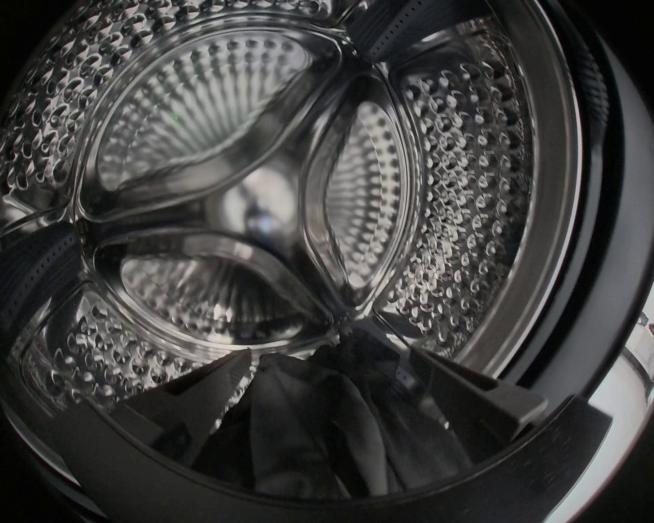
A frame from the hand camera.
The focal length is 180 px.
the spot at pixel (458, 314) camera depth = 20.9cm.
sensor-to-steel drum at (273, 204) distance = 18.2cm.
